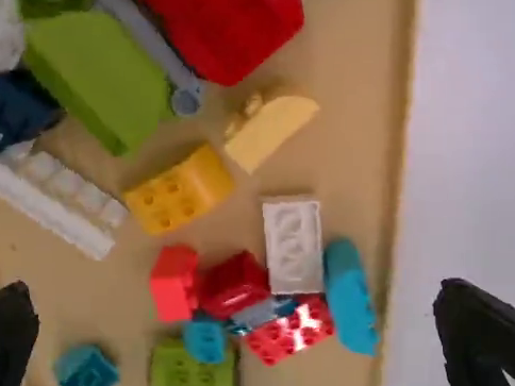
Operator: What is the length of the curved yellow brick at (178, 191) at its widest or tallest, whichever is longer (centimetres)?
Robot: 6.0 cm
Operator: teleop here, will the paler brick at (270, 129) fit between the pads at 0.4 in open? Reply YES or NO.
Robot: NO
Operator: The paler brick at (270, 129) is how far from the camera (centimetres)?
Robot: 19.9 cm
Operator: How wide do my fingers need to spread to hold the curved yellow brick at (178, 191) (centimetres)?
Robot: 3.3 cm
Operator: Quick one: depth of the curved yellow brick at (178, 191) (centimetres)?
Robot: 22.9 cm
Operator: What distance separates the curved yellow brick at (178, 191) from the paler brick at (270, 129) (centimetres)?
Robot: 6.6 cm
